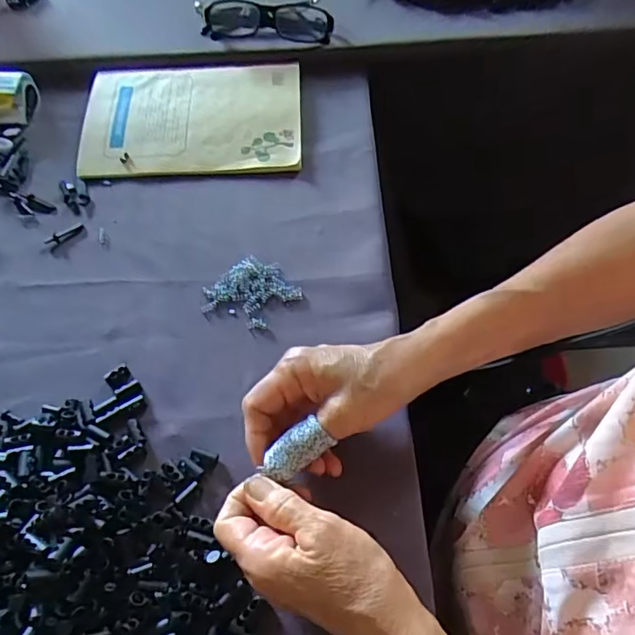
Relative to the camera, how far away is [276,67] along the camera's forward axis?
1.837 feet

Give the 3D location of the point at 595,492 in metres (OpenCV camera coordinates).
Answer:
(0.136, 0.086, 0.251)

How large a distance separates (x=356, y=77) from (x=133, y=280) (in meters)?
0.32

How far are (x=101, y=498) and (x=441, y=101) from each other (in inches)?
20.81

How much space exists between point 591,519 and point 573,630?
0.184 feet

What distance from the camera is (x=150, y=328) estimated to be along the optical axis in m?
0.41

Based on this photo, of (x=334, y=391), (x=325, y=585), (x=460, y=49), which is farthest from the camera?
(x=460, y=49)

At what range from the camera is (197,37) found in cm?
59.4

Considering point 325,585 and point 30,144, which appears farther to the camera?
point 30,144

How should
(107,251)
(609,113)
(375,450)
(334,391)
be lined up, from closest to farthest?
1. (334,391)
2. (375,450)
3. (107,251)
4. (609,113)

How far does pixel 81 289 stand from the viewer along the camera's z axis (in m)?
0.44

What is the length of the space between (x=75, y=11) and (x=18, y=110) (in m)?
0.18

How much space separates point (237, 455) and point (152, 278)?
17.4cm

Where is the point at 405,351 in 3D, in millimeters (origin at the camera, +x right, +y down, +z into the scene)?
(52, 20, 308)

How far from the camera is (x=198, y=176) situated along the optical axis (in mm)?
499

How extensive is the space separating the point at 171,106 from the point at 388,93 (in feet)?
0.76

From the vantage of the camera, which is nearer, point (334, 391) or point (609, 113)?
point (334, 391)

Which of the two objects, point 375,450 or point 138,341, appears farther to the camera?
point 138,341

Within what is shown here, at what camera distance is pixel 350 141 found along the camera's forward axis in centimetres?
51.8

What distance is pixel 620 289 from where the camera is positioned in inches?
13.06

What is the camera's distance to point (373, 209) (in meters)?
0.47

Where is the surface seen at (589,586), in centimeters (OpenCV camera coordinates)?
(13.2, 13.0, 24.4)

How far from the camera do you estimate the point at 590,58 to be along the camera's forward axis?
568mm
